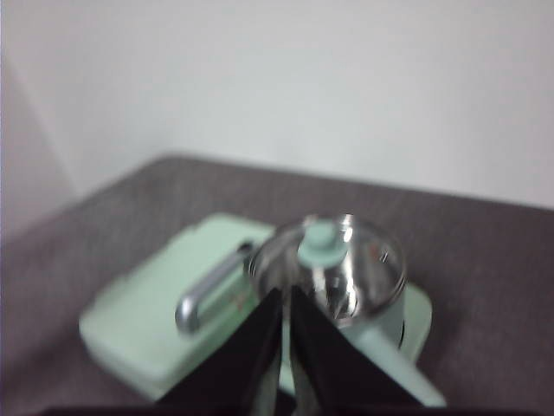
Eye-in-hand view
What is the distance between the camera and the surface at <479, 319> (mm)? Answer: 498 millimetres.
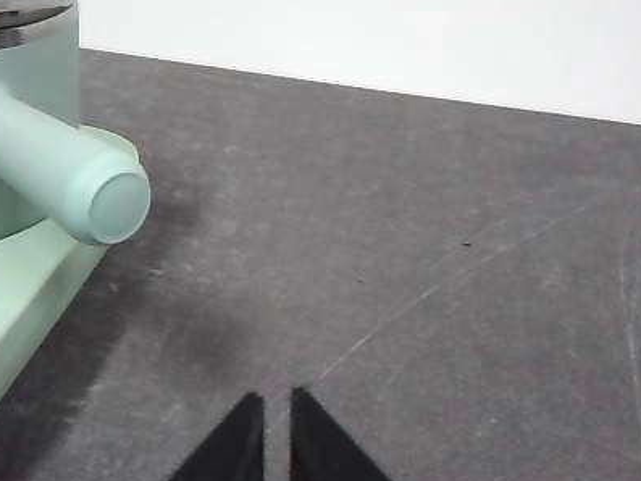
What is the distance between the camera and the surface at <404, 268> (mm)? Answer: 435 millimetres.
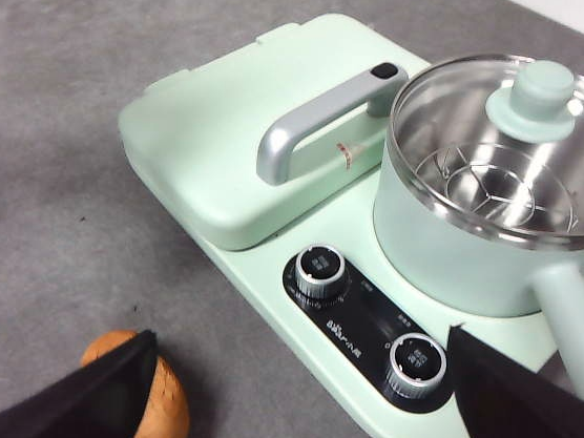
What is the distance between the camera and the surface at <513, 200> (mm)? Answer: 346 millimetres.
